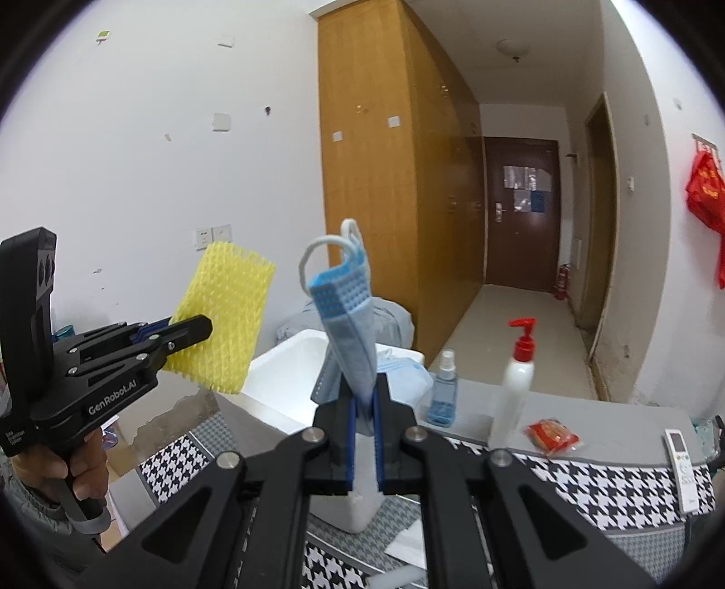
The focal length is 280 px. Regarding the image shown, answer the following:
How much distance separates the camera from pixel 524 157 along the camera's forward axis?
102.94 inches

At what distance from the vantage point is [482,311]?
259.4 centimetres

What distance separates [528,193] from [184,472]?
12.314 feet

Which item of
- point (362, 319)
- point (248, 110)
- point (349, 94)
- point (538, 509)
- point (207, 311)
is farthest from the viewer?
point (349, 94)

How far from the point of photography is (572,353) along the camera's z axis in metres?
1.697

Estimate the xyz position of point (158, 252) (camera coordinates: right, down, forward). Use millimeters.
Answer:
(-746, -205, 801)

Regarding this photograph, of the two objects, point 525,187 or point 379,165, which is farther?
point 525,187

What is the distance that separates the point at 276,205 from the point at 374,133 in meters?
0.621

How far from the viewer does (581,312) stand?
199.9 centimetres

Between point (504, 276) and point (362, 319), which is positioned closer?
point (362, 319)

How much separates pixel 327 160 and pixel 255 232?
61.8 cm

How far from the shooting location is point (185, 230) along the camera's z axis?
2.878ft

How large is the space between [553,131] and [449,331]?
285.6cm

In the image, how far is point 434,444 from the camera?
7.3 centimetres

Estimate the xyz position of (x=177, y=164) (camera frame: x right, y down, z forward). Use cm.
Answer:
(-70.4, -54.7, 77.4)

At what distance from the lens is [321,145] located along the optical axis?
4.574 feet

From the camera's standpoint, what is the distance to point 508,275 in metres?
3.245
